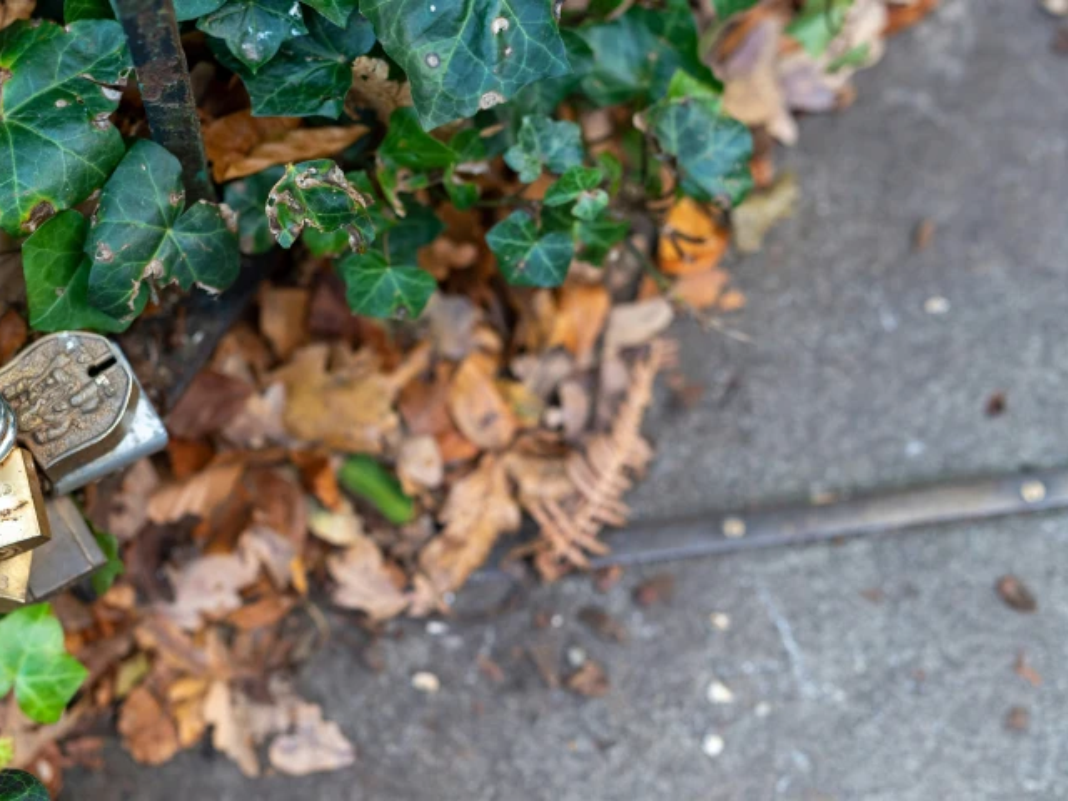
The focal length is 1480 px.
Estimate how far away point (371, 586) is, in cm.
71.5
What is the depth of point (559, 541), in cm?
72.0
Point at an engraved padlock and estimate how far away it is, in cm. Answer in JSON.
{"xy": [79, 408], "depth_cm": 56.7}
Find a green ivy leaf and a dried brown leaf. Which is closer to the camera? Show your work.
Green ivy leaf: at (42, 117), depth ≈ 56.7 cm
Dried brown leaf: at (269, 142), depth ≈ 63.0 cm
Comparison: 56.7 < 63.0
Answer: green ivy leaf
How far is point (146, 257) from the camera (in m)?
0.585
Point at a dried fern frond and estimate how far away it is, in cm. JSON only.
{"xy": [599, 476], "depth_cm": 72.9}
